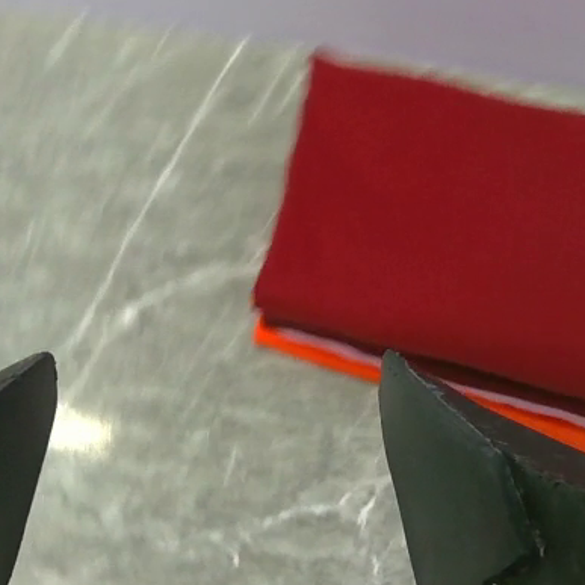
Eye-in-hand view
Please tell me the depth of the red cloth at pixel (476,235) as seen from the camera. Give it in cm. Round it.
=> 39 centimetres
Does the end effector have to travel left to line up with the red cloth at pixel (476,235)? (yes/no)
=> no
